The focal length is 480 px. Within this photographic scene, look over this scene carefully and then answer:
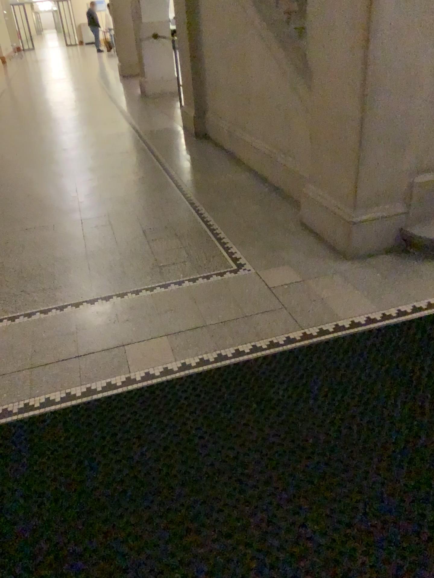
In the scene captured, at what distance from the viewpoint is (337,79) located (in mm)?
2463

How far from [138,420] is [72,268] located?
1.37 m

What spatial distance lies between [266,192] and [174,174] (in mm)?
983

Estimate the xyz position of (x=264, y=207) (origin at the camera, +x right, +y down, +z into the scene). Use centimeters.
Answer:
(35, -55, 348)

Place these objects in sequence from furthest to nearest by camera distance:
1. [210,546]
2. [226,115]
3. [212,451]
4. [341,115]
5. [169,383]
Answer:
[226,115]
[341,115]
[169,383]
[212,451]
[210,546]

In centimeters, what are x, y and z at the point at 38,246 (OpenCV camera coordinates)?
(-118, -24, 319)

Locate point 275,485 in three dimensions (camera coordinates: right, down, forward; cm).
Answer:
(19, 63, 148)

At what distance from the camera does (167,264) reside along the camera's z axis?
2.83 metres

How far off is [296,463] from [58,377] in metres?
1.05

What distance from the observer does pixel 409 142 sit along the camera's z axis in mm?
2504

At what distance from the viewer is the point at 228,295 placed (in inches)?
97.0

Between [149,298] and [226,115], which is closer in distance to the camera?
[149,298]

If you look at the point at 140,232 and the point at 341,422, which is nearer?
the point at 341,422

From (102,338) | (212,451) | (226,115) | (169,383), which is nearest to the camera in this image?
(212,451)

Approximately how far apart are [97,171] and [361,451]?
3.75m

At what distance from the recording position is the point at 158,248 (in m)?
3.02

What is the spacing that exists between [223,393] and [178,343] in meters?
0.38

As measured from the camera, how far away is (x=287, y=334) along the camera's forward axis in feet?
7.02

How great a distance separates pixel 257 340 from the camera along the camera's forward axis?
212 centimetres

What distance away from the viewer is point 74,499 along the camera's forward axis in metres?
1.50

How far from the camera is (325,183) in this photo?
9.34 ft

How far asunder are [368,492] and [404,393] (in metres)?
0.47

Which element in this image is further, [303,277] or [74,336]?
[303,277]
